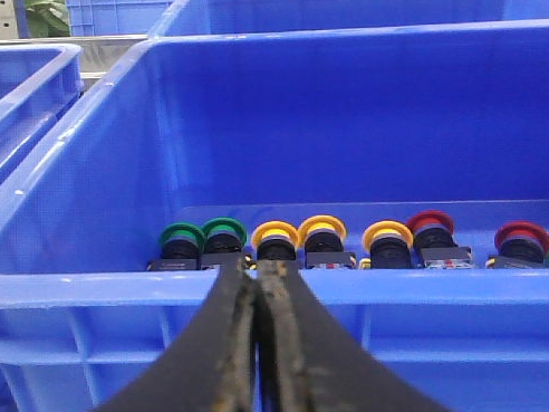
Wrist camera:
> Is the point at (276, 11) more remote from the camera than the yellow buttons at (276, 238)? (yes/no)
Yes.
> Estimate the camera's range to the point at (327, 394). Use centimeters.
Approx. 6.7 centimeters.
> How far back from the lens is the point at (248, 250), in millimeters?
Approx. 434 millimeters.
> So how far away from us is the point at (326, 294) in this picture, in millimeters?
Approx. 174 millimeters.
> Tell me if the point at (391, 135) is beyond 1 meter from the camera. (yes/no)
No.
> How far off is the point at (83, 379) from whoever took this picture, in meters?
Approx. 0.198 meters.
